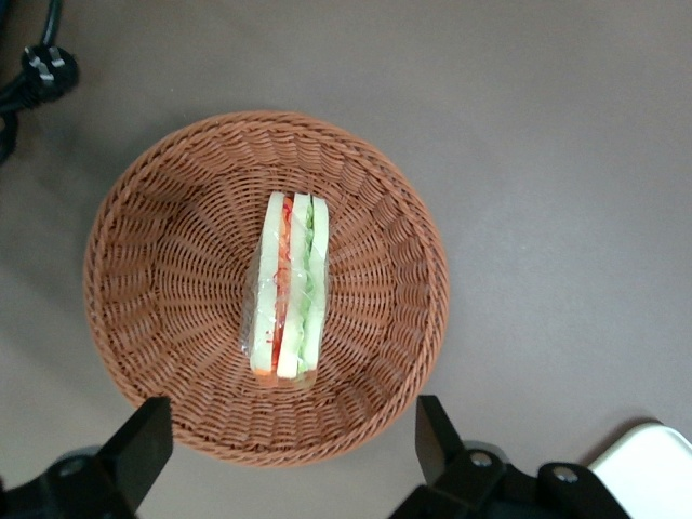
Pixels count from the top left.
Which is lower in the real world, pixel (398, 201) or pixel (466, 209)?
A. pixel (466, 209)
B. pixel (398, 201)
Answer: A. pixel (466, 209)
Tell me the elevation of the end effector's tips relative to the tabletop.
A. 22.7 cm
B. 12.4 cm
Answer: A. 22.7 cm
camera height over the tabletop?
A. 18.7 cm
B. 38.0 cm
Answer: B. 38.0 cm
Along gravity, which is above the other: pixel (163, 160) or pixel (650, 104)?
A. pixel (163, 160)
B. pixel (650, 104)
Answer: A. pixel (163, 160)
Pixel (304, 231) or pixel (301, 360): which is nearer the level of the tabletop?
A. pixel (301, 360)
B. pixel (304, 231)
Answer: B. pixel (304, 231)
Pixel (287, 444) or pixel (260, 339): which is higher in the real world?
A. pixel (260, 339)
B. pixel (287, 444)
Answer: A. pixel (260, 339)
